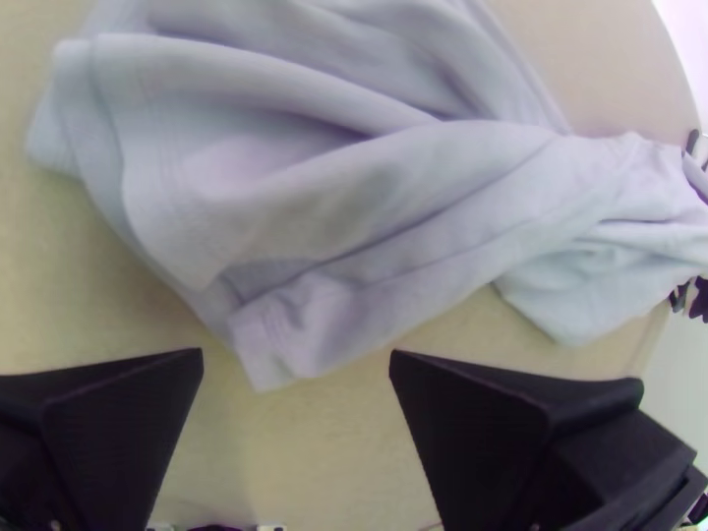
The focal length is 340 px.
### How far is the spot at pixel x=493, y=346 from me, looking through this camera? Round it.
21 centimeters

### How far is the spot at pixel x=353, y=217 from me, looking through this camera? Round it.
10 centimeters

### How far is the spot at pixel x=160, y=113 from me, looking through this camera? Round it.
8 centimeters

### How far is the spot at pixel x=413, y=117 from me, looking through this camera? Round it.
11 centimeters

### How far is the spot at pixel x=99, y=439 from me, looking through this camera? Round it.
5 centimeters

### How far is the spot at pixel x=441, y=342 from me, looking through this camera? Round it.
19 centimeters

